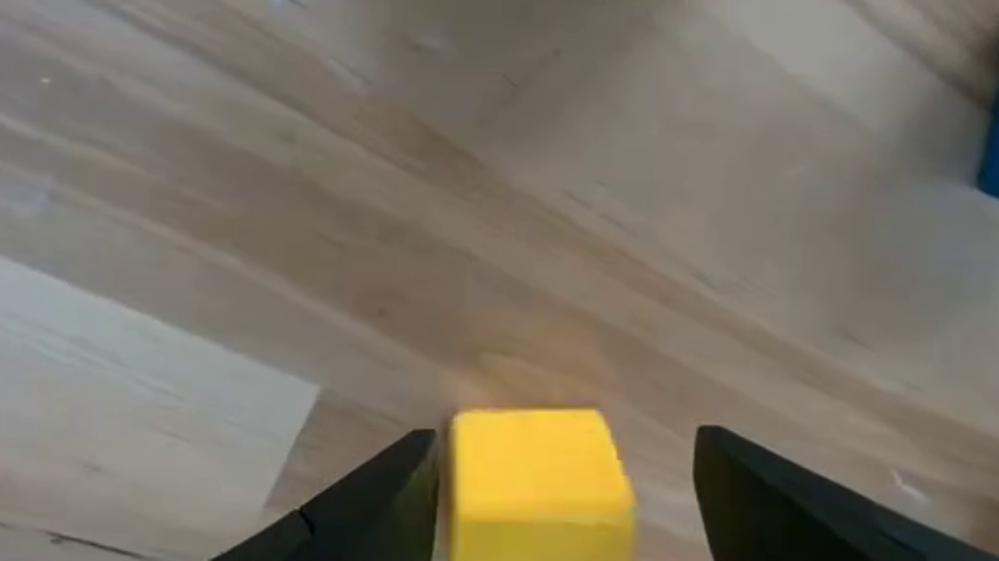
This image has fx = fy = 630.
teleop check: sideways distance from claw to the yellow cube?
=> 0.7 cm left
